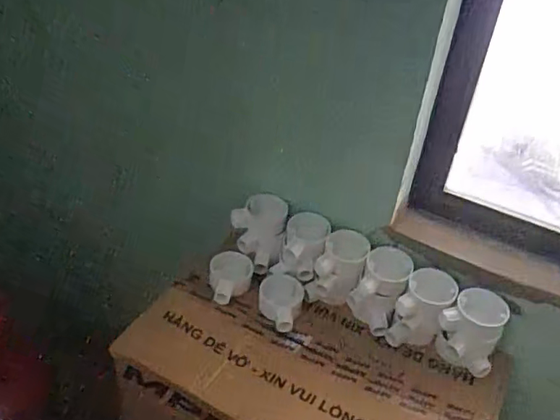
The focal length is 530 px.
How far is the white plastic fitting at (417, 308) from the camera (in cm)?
75.2
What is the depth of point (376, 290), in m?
0.74
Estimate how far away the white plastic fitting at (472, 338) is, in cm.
72.4
